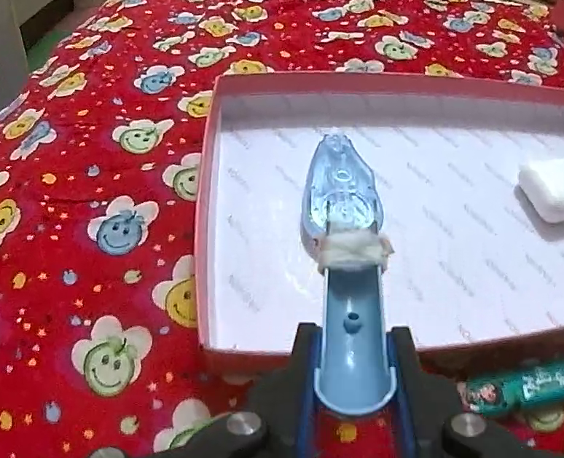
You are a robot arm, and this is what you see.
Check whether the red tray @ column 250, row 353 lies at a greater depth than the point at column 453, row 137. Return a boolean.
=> false
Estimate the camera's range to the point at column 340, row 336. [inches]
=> 4.6 in
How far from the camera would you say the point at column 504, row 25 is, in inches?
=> 17.7 in
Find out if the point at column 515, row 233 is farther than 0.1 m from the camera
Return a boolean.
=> true
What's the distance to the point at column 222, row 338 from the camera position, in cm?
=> 19.6 cm
